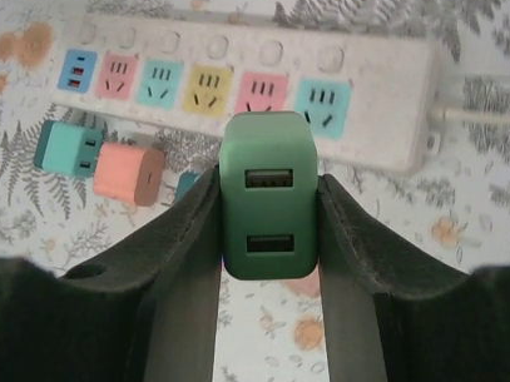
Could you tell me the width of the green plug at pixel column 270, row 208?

About 2.4 cm.

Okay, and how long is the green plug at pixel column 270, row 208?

About 4.7 cm.

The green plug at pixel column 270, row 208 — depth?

About 12.5 cm.

